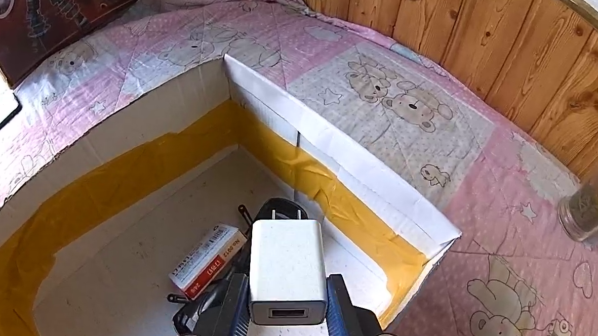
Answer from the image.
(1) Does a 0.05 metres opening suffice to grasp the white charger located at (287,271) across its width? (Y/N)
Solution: Y
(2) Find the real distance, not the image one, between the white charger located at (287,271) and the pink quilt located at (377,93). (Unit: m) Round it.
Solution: 0.34 metres
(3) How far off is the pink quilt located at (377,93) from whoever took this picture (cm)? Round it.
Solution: 39 centimetres
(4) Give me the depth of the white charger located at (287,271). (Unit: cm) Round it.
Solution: 12 centimetres
